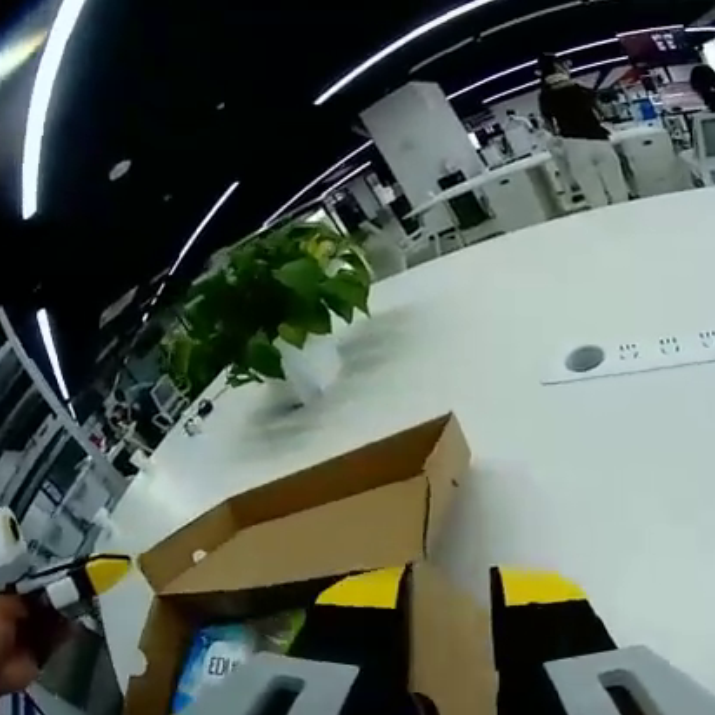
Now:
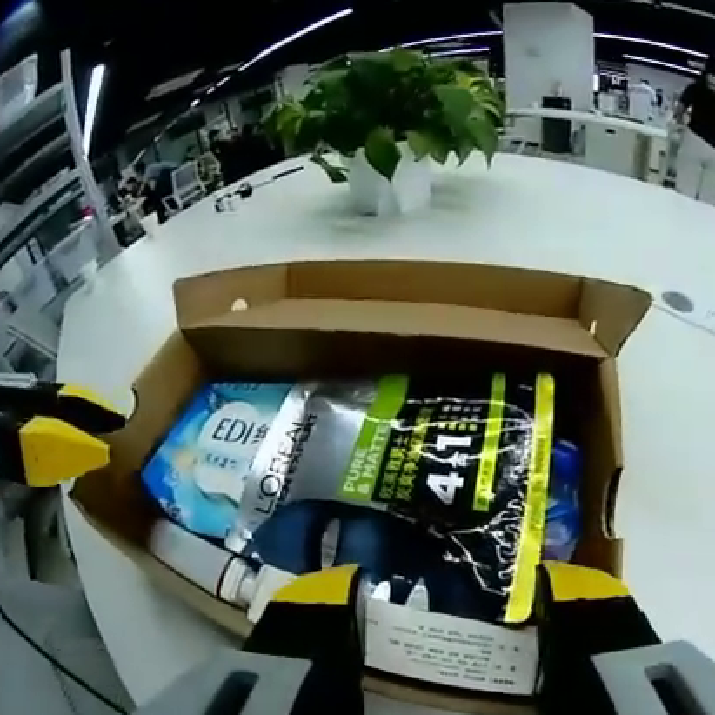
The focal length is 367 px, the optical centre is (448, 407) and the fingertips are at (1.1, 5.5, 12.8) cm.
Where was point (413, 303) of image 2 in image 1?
[313, 508]
